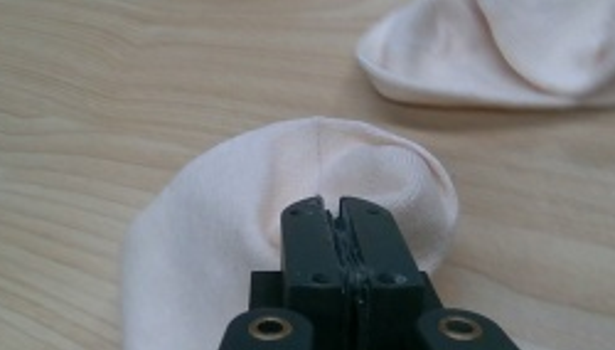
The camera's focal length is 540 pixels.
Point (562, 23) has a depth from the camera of 0.173 m.
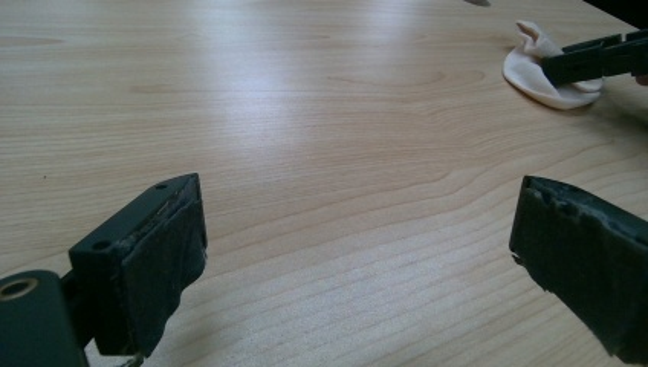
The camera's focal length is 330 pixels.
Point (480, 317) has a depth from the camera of 0.127 m.
